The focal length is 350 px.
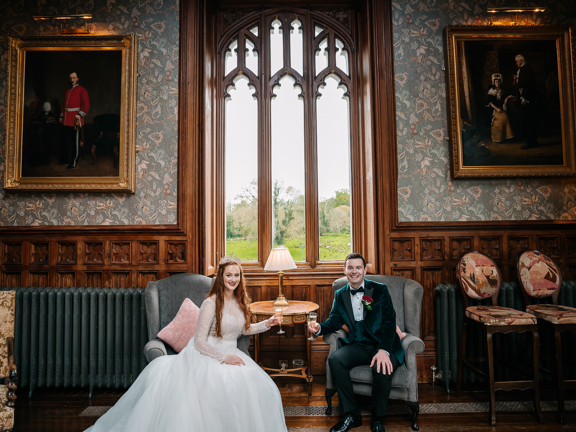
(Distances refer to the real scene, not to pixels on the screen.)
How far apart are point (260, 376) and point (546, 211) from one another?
352cm

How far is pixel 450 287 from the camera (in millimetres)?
3467

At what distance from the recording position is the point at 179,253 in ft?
12.3

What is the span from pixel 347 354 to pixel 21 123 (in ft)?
13.6

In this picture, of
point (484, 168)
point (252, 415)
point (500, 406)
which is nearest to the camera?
point (252, 415)

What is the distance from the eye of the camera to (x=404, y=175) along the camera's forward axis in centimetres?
381

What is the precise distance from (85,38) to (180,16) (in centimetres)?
107

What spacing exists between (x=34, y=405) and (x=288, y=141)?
375 centimetres

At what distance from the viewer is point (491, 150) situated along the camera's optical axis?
3777 millimetres

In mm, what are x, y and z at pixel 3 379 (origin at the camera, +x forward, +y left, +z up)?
(3480, 2855, -1638)

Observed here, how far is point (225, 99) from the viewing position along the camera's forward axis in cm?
441

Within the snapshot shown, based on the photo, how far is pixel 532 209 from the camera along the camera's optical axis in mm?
3785

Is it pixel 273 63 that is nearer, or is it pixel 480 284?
pixel 480 284

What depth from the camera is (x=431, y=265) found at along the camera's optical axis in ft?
12.3

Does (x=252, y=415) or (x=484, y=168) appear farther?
(x=484, y=168)

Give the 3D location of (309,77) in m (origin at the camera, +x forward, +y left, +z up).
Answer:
(4.34, -0.27, 1.74)

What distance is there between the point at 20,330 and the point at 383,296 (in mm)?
3516

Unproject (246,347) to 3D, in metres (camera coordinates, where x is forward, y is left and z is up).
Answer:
(2.85, 0.34, -1.08)

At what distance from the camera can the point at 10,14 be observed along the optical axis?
3895mm

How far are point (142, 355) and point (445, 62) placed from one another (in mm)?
4456

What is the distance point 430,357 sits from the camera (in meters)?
3.64

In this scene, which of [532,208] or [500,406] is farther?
[532,208]

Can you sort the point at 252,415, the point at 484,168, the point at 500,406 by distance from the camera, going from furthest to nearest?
1. the point at 484,168
2. the point at 500,406
3. the point at 252,415
